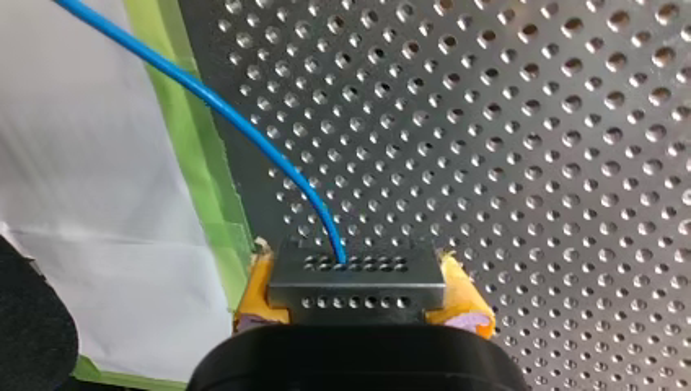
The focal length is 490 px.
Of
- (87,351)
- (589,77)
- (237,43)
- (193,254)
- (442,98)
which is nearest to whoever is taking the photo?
(589,77)

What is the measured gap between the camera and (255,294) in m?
0.116

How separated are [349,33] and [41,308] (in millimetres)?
502

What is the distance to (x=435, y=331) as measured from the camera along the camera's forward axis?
0.083 m

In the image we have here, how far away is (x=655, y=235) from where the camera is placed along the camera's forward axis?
0.933 feet

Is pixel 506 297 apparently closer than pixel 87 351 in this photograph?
Yes

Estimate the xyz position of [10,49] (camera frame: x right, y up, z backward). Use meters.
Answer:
(-0.255, 0.121, -0.370)

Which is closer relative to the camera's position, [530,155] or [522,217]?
[530,155]

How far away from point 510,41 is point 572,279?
0.161 m

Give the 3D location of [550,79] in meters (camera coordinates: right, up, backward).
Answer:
(0.105, 0.068, -0.257)

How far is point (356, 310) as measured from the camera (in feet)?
0.365

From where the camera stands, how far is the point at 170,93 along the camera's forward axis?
1.101ft

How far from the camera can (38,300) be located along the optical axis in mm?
561

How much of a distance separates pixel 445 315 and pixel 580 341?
0.279m

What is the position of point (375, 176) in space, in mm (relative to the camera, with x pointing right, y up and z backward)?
(18, 21, -321)

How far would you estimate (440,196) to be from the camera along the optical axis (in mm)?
314

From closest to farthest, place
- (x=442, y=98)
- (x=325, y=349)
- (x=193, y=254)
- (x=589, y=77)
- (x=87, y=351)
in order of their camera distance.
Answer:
(x=325, y=349) < (x=589, y=77) < (x=442, y=98) < (x=193, y=254) < (x=87, y=351)

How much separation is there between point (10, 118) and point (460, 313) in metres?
0.451

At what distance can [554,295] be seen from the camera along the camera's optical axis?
0.329 metres

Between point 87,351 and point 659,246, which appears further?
point 87,351

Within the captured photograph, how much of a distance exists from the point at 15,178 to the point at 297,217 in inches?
11.92

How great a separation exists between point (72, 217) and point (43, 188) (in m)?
0.037

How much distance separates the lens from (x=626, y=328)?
0.325 metres
